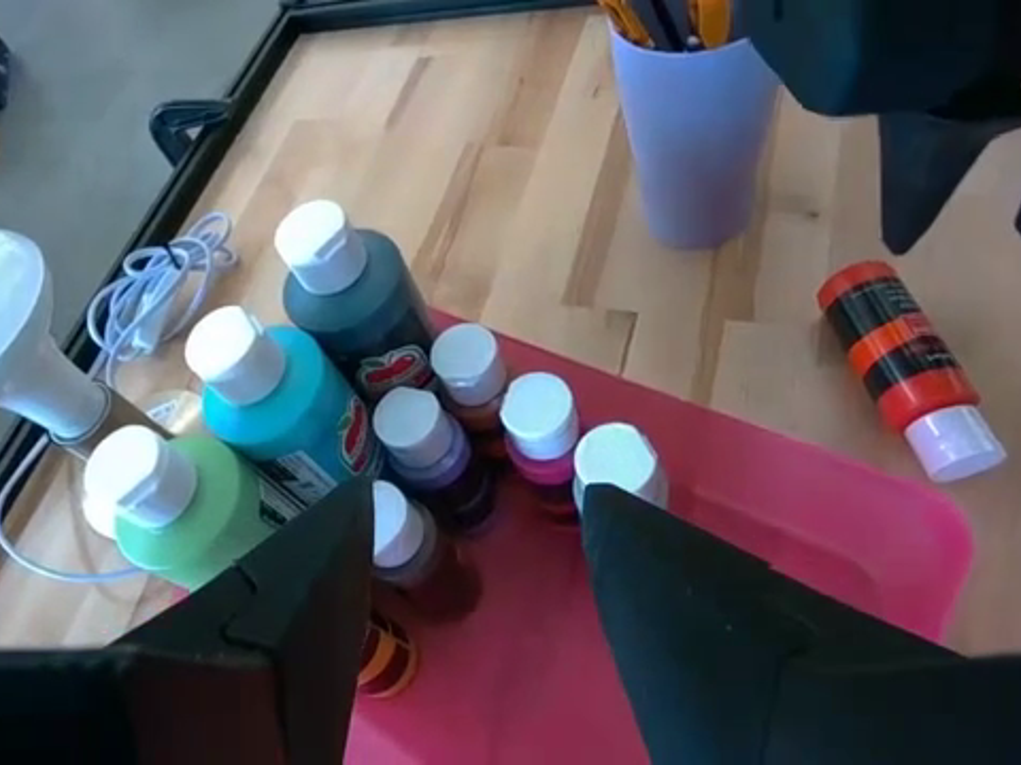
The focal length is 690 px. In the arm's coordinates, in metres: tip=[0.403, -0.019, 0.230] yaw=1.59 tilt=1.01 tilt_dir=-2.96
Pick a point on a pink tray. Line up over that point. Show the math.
Pink tray: pixel (511, 700)
Going straight down, the gripper lands at: (579, 745)
Gap right in the picture ≈ -0.027 m
Gap up in the picture ≈ 0.019 m
Picture right, in the arm's axes = (cos(yaw), sin(yaw)) = (cos(1.59), sin(1.59)) = (-0.019, 1.000)
Picture up, in the arm's axes = (-sin(yaw), cos(yaw)) = (-1.000, -0.019)
Move = gap right * picture right + gap up * picture up = -0.027 * (-0.019, 1.000) + 0.019 * (-1.000, -0.019) = (-0.018, -0.027) m
New position = tip + move = (0.403, -0.019) + (-0.018, -0.027) = (0.385, -0.046) m
Length of the move = sqrt((-0.018)^2 + (-0.027)^2) = 0.032 m
Lined up already (within 0.02 m)? 0.032 >= 0.02, so no
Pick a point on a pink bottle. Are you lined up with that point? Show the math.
Pink bottle: pixel (541, 421)
Going straight down, the gripper lands at: (579, 745)
Gap right in the picture ≈ 0.006 m, ignoring height (the point only appears left of the landing spot because of the viewpoint)
Gap up in the picture ≈ 0.088 m
Picture right, in the arm's axes = (cos(yaw), sin(yaw)) = (cos(1.59), sin(1.59)) = (-0.019, 1.000)
Picture up, in the arm's axes = (-sin(yaw), cos(yaw)) = (-1.000, -0.019)
Move = gap right * picture right + gap up * picture up = 0.006 * (-0.019, 1.000) + 0.088 * (-1.000, -0.019) = (-0.088, 0.004) m
New position = tip + move = (0.403, -0.019) + (-0.088, 0.004) = (0.315, -0.015) m
Length of the move = sqrt((-0.088)^2 + 0.004^2) = 0.088 m
Lined up (within 0.02 m)? 0.088 >= 0.02, so no
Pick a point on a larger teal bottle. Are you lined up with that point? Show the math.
Larger teal bottle: pixel (286, 411)
Going straight down, the gripper lands at: (579, 745)
Gap right in the picture ≈ -0.078 m
Gap up in the picture ≈ 0.087 m
Picture right, in the arm's axes = (cos(yaw), sin(yaw)) = (cos(1.59), sin(1.59)) = (-0.019, 1.000)
Picture up, in the arm's axes = (-sin(yaw), cos(yaw)) = (-1.000, -0.019)
Move = gap right * picture right + gap up * picture up = -0.078 * (-0.019, 1.000) + 0.087 * (-1.000, -0.019) = (-0.086, -0.080) m
New position = tip + move = (0.403, -0.019) + (-0.086, -0.080) = (0.317, -0.099) m
Length of the move = sqrt((-0.086)^2 + (-0.080)^2) = 0.117 m
Lined up (within 0.02 m)? 0.117 >= 0.02, so no
